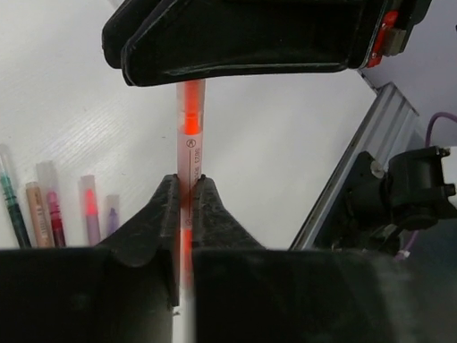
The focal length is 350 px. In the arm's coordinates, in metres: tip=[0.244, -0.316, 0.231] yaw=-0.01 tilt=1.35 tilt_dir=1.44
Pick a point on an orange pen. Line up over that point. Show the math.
Orange pen: pixel (190, 91)
Spot straight below the gripper: (88, 248)
Error right in the picture ~ -0.018 m, after correcting for the viewing angle (in raw pixels, the point is right of the landing spot)
Error up in the picture ~ 0.019 m
Picture right, in the arm's axes = (cos(yaw), sin(yaw)) = (cos(-0.01), sin(-0.01)) = (1.000, -0.010)
Picture up, in the arm's axes = (-sin(yaw), cos(yaw)) = (0.010, 1.000)
Move = error right * picture right + error up * picture up = -0.018 * (1.000, -0.010) + 0.019 * (0.010, 1.000) = (-0.018, 0.019) m
Goal = tip + move = (0.244, -0.316) + (-0.018, 0.019) = (0.226, -0.297) m
Length of the move = sqrt((-0.018)**2 + 0.019**2) = 0.026 m
Lined up before moving (within 0.02 m)? 0.026 >= 0.02, so no
